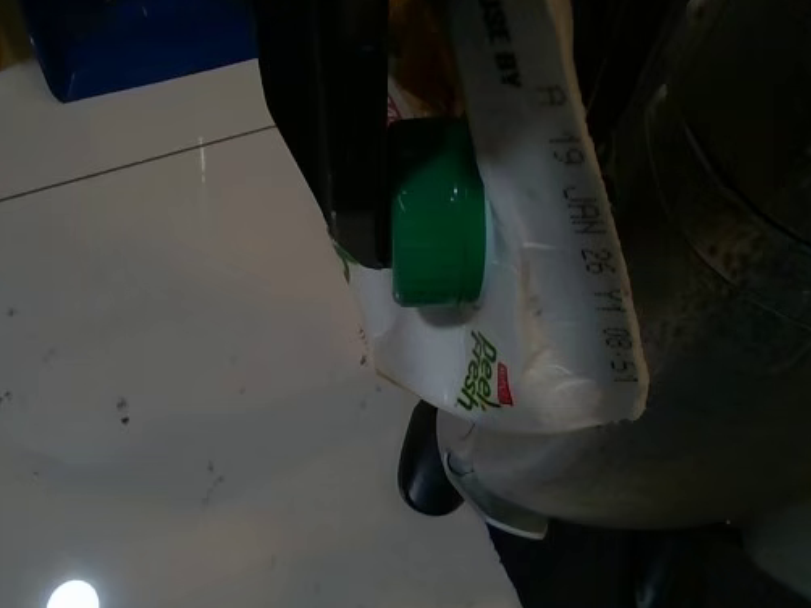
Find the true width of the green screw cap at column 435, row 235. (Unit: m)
0.012 m.
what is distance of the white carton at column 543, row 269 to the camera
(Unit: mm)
82 mm.
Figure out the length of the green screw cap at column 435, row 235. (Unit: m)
0.025 m.
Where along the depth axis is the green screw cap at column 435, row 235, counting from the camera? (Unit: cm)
8.4 cm.
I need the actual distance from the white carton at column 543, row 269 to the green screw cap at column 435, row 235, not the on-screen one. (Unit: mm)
14 mm.
